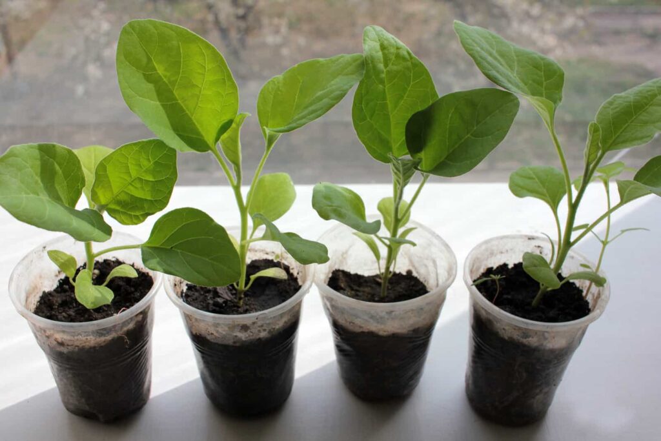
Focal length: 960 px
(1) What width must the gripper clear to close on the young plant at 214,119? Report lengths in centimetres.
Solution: Approximately 9.6 centimetres
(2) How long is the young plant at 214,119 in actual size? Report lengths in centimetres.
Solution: Approximately 14.2 centimetres
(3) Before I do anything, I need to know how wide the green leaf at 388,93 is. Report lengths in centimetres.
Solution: Approximately 3.9 centimetres
